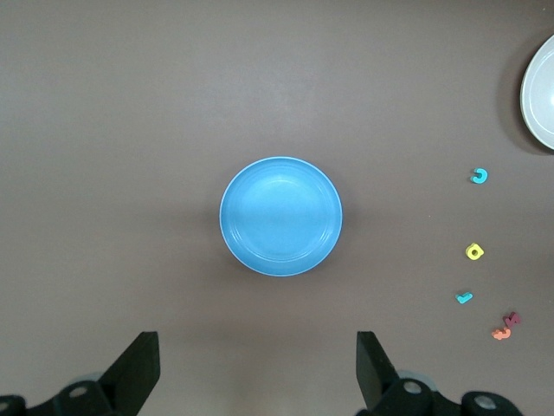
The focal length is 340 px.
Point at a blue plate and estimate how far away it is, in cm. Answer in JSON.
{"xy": [281, 217], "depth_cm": 56.3}
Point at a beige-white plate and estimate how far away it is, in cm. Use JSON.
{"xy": [541, 95], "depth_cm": 53.2}
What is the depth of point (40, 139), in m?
0.536
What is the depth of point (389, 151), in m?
0.550
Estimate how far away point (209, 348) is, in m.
0.611
